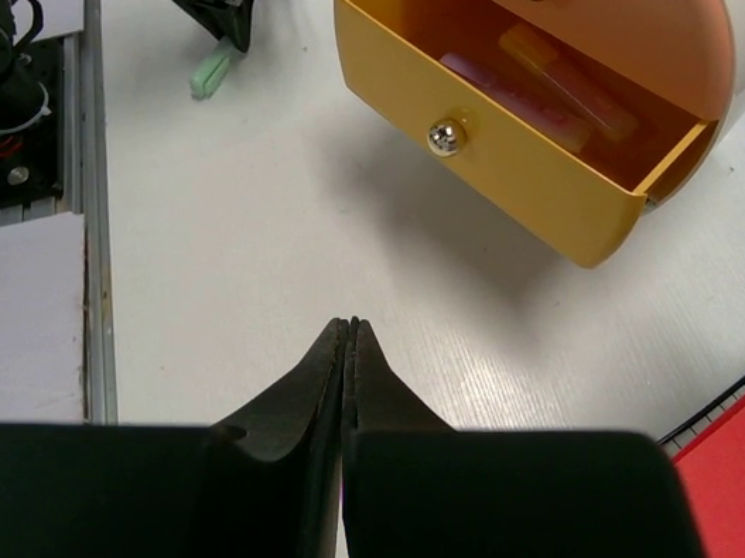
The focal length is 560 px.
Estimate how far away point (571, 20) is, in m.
0.29
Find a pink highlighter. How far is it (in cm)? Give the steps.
Position in the image: (553, 123)
Edge pixels: (444, 57), (586, 142)
Apparent size = √((586 - 444)² + (142 - 57)²) = 165 px
Physical size ≈ 11.2 cm
Depth = focal length × physical size / apparent size = 560 × 11.2 / 165 = 38.0 cm
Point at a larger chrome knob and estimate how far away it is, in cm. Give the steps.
Position in the image: (447, 137)
Edge pixels: (432, 152), (459, 125)
Apparent size = √((459 - 432)² + (152 - 125)²) = 38 px
Physical size ≈ 2.2 cm
Depth = focal length × physical size / apparent size = 560 × 2.2 / 38 = 32.4 cm
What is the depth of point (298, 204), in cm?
48.0
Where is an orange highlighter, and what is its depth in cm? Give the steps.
Position in the image: (522, 44)
Edge pixels: (508, 31), (629, 135)
Apparent size = √((629 - 508)² + (135 - 31)²) = 160 px
Physical size ≈ 11.3 cm
Depth = focal length × physical size / apparent size = 560 × 11.3 / 160 = 39.5 cm
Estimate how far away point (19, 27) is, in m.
0.59
